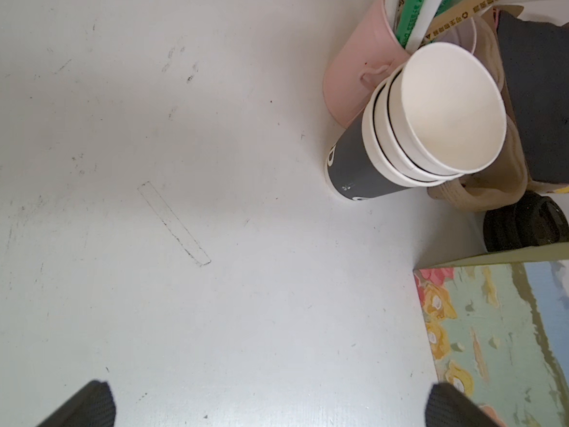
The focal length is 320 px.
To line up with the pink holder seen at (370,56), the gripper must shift right.
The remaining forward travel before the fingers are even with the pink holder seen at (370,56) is 24.6 cm.
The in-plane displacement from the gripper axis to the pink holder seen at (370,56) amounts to 8.7 cm to the right and 7.9 cm up.
